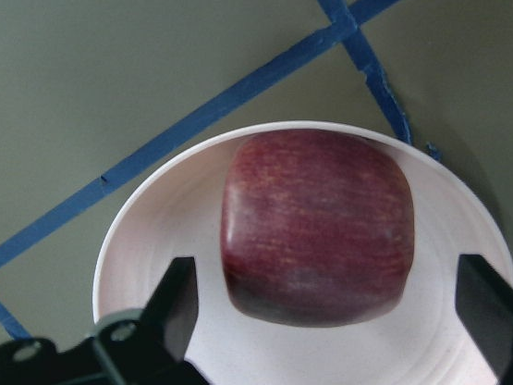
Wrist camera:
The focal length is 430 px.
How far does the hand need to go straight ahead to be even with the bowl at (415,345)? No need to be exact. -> approx. 6cm
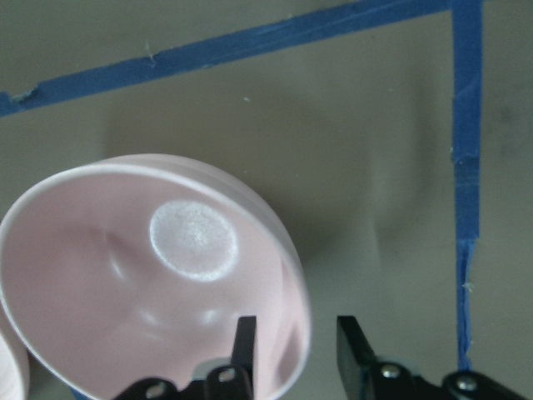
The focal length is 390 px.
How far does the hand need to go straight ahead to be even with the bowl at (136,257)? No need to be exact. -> approx. 4cm
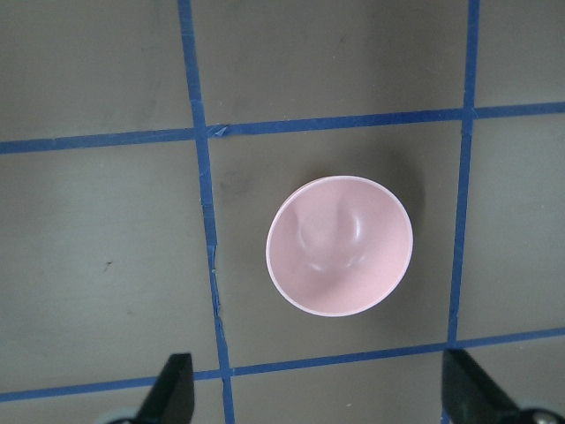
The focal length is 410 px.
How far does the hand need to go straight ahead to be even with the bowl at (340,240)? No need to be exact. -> approx. 22cm
